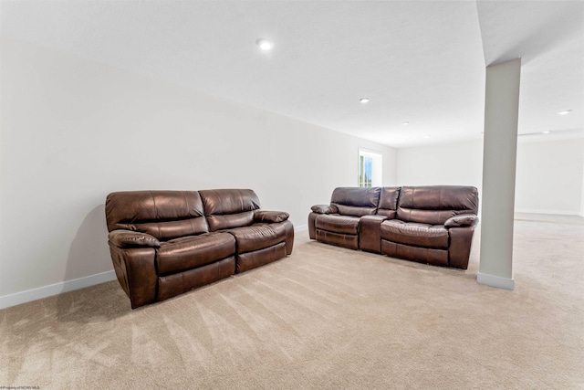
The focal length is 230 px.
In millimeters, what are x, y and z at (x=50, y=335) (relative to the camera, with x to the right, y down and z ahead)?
(-1715, 999, 1649)

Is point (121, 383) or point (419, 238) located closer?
point (121, 383)

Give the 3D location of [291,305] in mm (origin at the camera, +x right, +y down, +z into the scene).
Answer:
(-4, 960, 2018)

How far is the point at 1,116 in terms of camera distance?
80.8 inches

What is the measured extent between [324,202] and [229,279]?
3.57m

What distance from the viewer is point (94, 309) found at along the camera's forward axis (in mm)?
2002

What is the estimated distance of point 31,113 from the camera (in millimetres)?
2186

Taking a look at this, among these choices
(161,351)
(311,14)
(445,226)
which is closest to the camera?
(161,351)

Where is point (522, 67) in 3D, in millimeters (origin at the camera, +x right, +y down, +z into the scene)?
(2598, -1441, 2617)

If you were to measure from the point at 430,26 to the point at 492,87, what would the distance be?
3.13ft

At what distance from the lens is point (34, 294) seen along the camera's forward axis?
7.21ft

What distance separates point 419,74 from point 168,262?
3.50 meters

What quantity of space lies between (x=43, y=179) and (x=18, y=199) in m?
0.25

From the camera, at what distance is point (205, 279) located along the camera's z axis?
2.38 m

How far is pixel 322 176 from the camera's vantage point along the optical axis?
5633mm

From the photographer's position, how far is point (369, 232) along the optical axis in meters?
3.47

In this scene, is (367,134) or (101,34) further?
(367,134)

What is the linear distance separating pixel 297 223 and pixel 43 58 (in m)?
4.21

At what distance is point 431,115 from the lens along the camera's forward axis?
4.66m

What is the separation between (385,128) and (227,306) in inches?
212

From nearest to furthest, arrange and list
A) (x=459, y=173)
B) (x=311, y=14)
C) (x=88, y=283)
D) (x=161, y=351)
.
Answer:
(x=161, y=351) < (x=311, y=14) < (x=88, y=283) < (x=459, y=173)

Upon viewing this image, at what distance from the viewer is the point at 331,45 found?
2.24 metres

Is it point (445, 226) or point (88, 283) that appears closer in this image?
point (88, 283)
